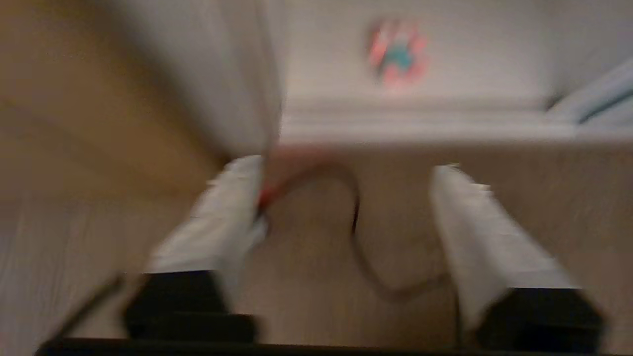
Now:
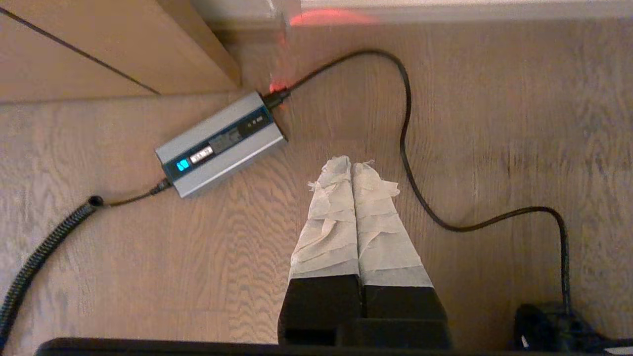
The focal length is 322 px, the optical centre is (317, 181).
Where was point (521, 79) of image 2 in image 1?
[432, 187]
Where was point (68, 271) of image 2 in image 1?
out of view
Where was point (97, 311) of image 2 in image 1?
out of view
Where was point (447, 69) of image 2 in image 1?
[382, 181]
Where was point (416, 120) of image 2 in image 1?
[363, 217]
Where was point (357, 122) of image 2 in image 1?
[322, 219]
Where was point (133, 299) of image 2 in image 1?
out of view
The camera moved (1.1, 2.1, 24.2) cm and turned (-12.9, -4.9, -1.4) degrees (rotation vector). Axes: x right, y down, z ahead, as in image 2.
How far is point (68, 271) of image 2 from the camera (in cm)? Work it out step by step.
Match in image 1: out of view, so can't triangulate
Depth by eye ≈ 62.8 cm
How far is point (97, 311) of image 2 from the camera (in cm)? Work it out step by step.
Match in image 1: out of view, so can't triangulate
Depth by eye ≈ 62.2 cm
